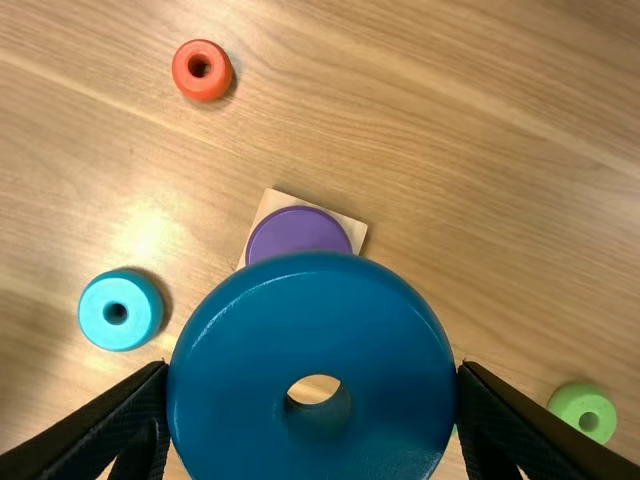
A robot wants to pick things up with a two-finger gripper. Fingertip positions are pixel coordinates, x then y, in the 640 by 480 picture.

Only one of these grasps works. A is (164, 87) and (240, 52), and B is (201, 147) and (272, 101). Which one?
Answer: A

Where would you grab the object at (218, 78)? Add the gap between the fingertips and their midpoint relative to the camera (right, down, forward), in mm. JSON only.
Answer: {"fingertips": [[169, 98], [240, 51]], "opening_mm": 66, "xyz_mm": [-83, -128, 296]}

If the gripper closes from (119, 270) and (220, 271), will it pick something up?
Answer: No

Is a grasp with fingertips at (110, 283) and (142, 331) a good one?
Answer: No

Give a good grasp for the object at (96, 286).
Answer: [[97, 262], [155, 352]]

